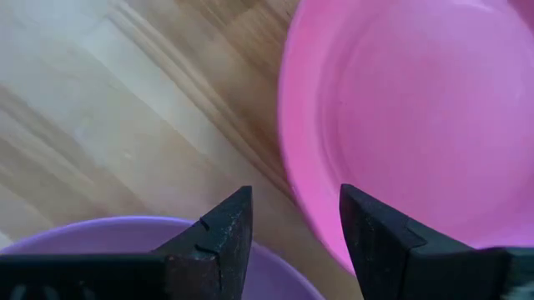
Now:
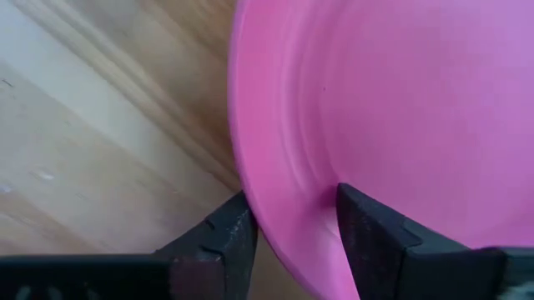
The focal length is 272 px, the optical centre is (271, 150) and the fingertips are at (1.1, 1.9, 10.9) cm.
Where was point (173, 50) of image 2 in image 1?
[230, 68]
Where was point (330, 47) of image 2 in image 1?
[347, 72]
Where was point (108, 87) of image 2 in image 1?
[177, 89]
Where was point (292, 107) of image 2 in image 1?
[318, 115]
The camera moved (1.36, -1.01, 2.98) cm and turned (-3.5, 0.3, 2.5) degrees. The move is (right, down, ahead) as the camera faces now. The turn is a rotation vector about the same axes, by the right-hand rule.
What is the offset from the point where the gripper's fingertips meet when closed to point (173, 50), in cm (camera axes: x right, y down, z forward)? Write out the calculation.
Match in image 1: (230, 68)
Lens distortion: small
With the camera's turn undone = (230, 68) rotated by (3.5, -0.3, -2.5) degrees = (224, 51)
Shift in x = 224 - 173 = 51 px
Pixels from centre = 224 - 271 = -47 px
Depth = (focal length × move right - pixels from centre × move ahead) / shift = (272 × 1.36 - (-47) × 2.98) / 51 = (369.92 - (-140.06)) / 51 = 509.98 / 51 = 10.0 cm
Right of the camera = (x - centre x) × depth / focal length = (173 - 271) × 10.0 / 272 = -3.6 cm
Down from the camera = (y - centre y) × depth / focal length = (50 - 150) × 10.0 / 272 = -3.7 cm
From the fingertips = (right, down, depth) - fingertips = (-3.6, -3.7, 10.0) - (1.1, 1.9, 10.9) = (-4.7, -5.6, -0.9) cm
Between the fingers? no
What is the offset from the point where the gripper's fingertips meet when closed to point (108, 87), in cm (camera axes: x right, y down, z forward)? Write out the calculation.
Match in image 1: (177, 89)
Lens distortion: small
With the camera's turn undone = (177, 89) rotated by (3.5, -0.3, -2.5) degrees = (171, 75)
Shift in x = 171 - 108 = 63 px
Pixels from centre = 171 - 271 = -100 px
Depth = (focal length × move right - pixels from centre × move ahead) / shift = (272 × 1.36 - (-100) × 2.98) / 63 = (369.92 - (-298)) / 63 = 667.92 / 63 = 10.6 cm
Right of the camera = (x - centre x) × depth / focal length = (108 - 271) × 10.6 / 272 = -6.4 cm
Down from the camera = (y - centre y) × depth / focal length = (87 - 150) × 10.6 / 272 = -2.5 cm
From the fingertips = (right, down, depth) - fingertips = (-6.4, -2.5, 10.6) - (1.1, 1.9, 10.9) = (-7.5, -4.4, -0.3) cm
Between the fingers? no
